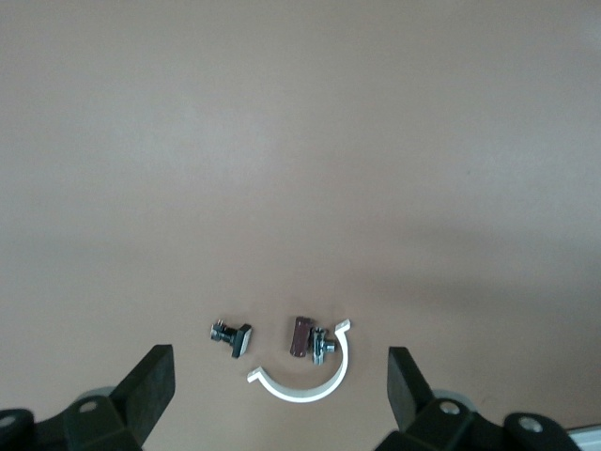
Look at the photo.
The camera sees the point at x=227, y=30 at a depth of 56.5 centimetres.
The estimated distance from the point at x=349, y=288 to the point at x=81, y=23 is 61.1 centimetres.
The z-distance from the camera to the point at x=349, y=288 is 60.6 centimetres.
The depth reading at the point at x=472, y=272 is 58.8 centimetres.
